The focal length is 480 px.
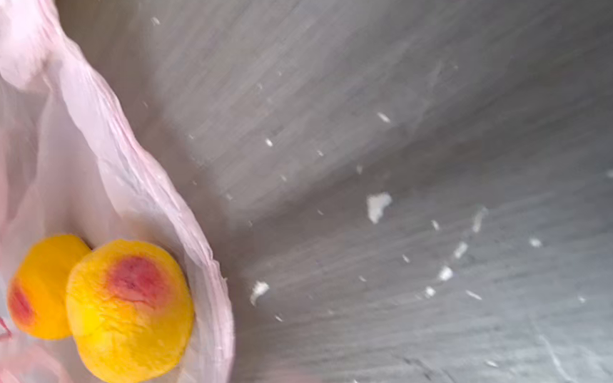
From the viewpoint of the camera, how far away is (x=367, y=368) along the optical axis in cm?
18.5

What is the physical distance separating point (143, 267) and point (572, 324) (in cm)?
14.1

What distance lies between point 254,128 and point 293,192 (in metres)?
0.029

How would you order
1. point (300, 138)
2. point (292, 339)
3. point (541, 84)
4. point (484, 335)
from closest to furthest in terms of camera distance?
point (541, 84) < point (484, 335) < point (300, 138) < point (292, 339)

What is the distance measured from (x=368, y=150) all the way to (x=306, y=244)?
46 mm

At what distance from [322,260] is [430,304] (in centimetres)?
4.1

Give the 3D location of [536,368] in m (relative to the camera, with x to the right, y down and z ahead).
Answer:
(0.061, 0.046, 0.147)

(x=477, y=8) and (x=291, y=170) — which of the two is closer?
(x=477, y=8)

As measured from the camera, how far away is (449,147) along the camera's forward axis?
145 millimetres

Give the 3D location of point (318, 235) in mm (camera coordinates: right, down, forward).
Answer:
(3, 15, 184)

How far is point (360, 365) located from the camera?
18.6 cm

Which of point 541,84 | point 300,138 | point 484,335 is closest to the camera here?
point 541,84

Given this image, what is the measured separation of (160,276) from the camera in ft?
0.623

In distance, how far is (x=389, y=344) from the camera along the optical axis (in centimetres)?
17.6

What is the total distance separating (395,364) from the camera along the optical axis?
176 millimetres

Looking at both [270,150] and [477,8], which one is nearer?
[477,8]

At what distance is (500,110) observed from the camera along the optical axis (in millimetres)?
135

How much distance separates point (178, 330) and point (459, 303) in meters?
0.106

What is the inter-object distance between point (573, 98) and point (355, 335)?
10.1cm

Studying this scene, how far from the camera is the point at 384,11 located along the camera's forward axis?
147 mm

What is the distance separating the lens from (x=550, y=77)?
0.416ft

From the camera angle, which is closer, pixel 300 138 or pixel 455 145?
pixel 455 145

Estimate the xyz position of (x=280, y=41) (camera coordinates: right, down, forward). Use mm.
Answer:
(-11, -49, 173)
